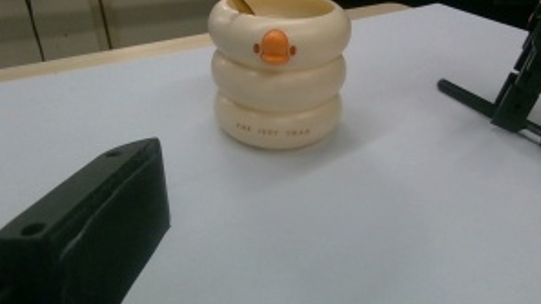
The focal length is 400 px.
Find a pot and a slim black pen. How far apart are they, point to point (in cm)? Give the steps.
Pot: at (279, 71), depth ≈ 26.1 cm
Slim black pen: at (467, 97), depth ≈ 37.5 cm
Difference in the image plane ≈ 16.8 cm
Depth difference = 37.5 - 26.1 = 11.4 cm
Distance = sqrt(difference in the image plane^2 + depth difference^2) = sqrt(16.8^2 + 11.4^2) = 20.3 cm
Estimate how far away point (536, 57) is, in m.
0.293
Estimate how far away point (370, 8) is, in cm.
73.3
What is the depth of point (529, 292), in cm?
20.5
